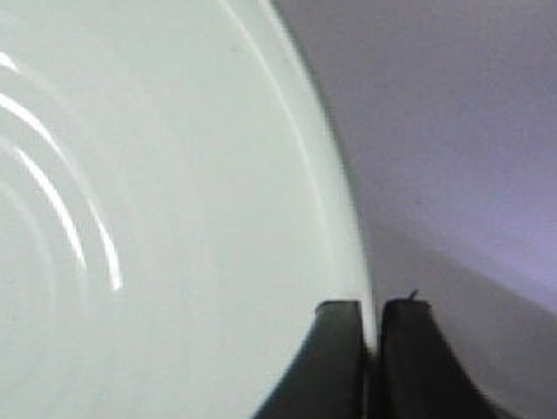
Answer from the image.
The depth of the spot at 111,369 is 16.2 centimeters.
The spot at 243,236 appears at a camera distance of 14.6 centimeters.
The spot at 224,255 has a depth from the camera of 14.8 centimeters.
